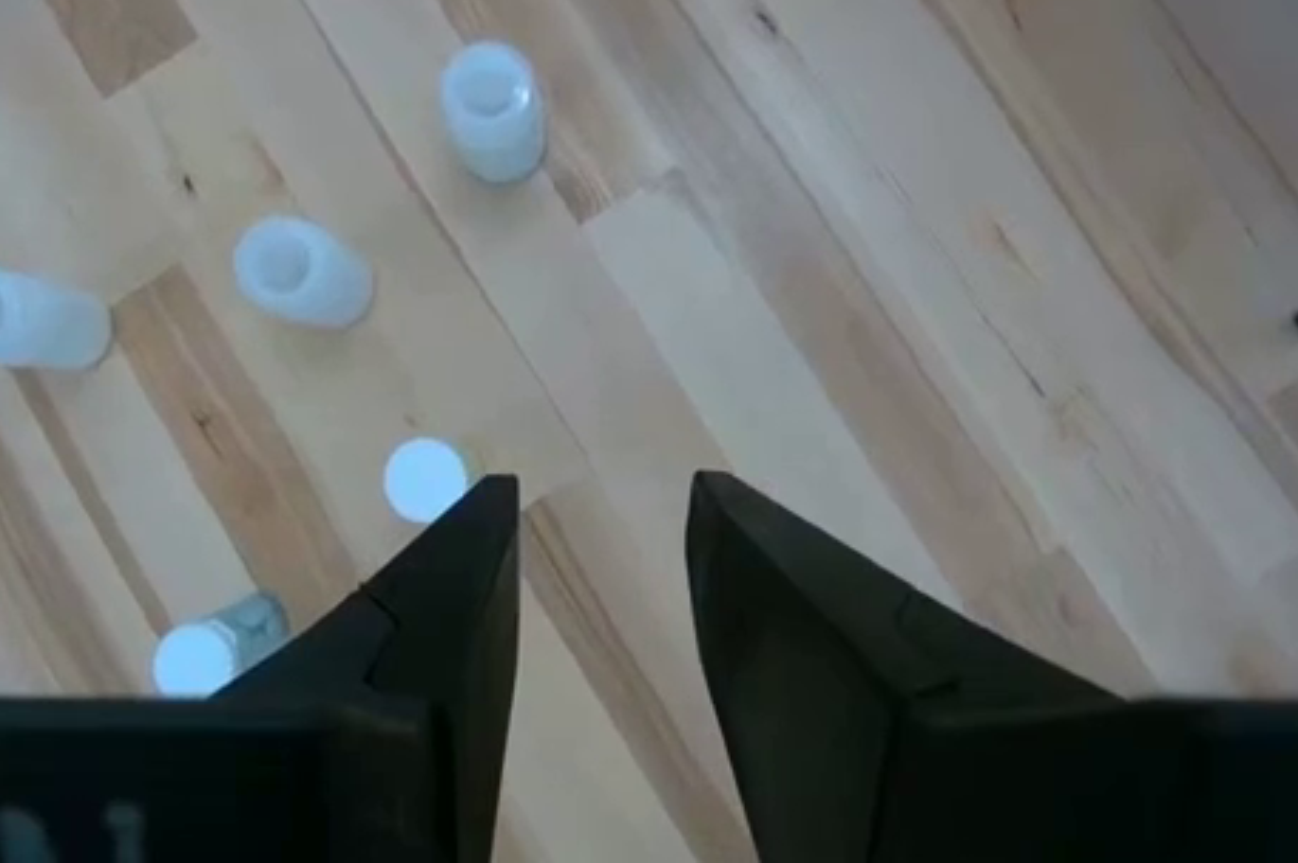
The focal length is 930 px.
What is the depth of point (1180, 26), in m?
0.343
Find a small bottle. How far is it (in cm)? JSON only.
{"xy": [492, 106], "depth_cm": 30.4}
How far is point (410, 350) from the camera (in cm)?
35.6
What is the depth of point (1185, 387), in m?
0.335
